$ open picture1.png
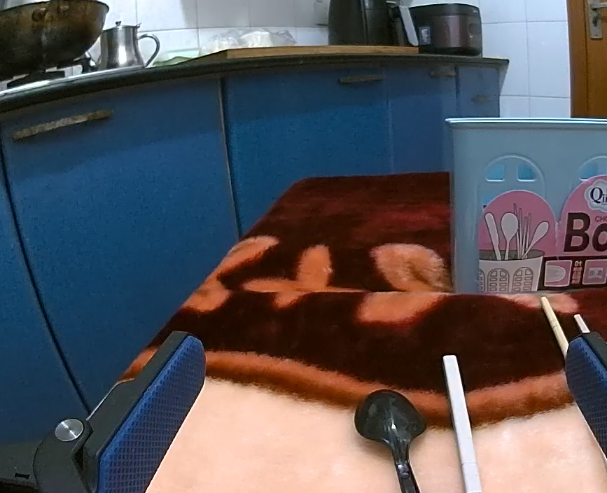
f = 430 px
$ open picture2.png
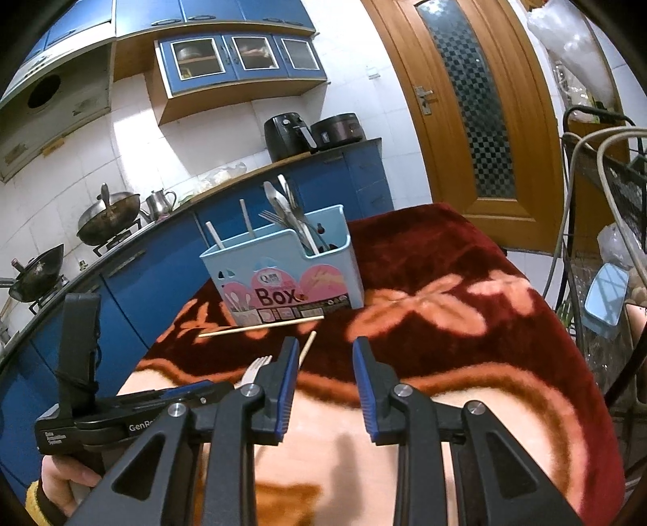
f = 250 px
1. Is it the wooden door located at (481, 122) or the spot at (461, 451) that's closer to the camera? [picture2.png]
spot at (461, 451)
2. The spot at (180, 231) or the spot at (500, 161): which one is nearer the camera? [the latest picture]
spot at (180, 231)
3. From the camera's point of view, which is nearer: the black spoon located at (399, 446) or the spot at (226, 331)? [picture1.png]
black spoon located at (399, 446)
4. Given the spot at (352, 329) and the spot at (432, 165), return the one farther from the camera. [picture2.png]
spot at (432, 165)
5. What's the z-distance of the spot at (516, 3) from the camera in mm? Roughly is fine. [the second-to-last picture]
1299
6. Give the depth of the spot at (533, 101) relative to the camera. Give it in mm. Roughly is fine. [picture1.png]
1401
